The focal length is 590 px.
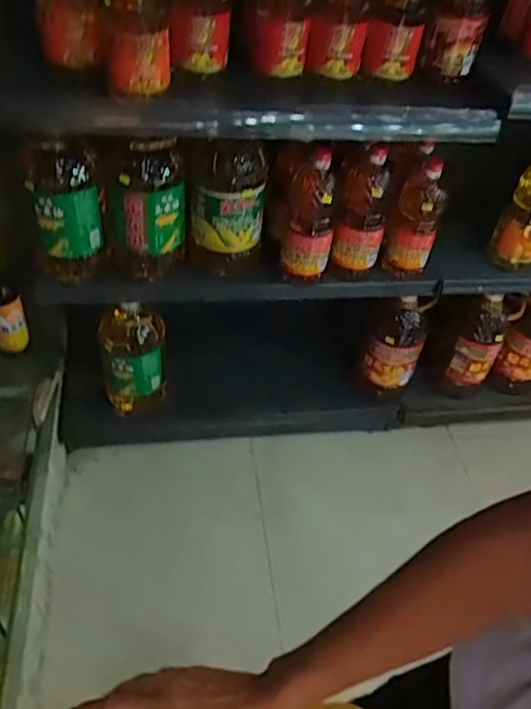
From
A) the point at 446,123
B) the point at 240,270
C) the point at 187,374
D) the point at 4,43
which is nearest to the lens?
the point at 4,43

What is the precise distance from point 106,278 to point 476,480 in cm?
117.9

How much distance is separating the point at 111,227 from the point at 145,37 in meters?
0.382

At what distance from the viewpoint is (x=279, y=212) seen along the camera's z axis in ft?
3.925

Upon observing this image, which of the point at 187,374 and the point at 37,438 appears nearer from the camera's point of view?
the point at 37,438

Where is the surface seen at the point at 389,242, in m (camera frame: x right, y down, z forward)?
(0.279, -0.252, 1.323)

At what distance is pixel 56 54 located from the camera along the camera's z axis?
3.318 feet

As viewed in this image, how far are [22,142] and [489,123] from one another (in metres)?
0.853

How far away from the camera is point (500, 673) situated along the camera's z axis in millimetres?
506

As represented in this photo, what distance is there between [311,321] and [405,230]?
29.7cm

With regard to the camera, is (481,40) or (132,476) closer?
(481,40)

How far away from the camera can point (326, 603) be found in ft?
5.219

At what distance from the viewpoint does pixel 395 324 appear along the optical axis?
4.711 feet

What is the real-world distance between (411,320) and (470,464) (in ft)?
1.903

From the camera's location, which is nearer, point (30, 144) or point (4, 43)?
point (4, 43)

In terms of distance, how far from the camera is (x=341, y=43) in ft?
3.468

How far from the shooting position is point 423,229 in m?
1.261

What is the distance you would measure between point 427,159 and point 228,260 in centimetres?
45.5

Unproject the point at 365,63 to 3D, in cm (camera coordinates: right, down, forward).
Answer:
(19.2, -55.5, 111.8)

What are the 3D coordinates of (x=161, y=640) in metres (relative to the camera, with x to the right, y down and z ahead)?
(-0.268, 0.735, 1.517)

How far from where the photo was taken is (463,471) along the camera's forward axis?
5.701 ft

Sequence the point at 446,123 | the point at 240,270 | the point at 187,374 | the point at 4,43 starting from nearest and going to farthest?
the point at 4,43
the point at 446,123
the point at 240,270
the point at 187,374

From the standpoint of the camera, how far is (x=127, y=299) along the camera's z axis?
132.0 centimetres
